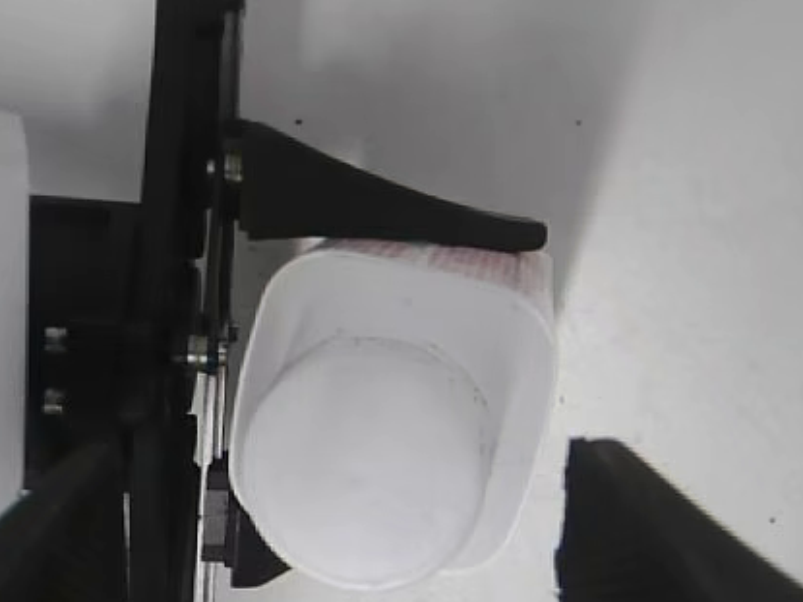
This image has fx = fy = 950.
Measured sideways from the fingers, the position of the squarish bottle is 2.8 centimetres to the right.
To be in line with the round flat cap, the fingertips should slide 0.4 centimetres to the right.
In the pointing direction, the distance still to close between the jaws and the squarish bottle is 5.1 centimetres.
The remaining forward travel before the fingers are even with the round flat cap is 2.5 centimetres.
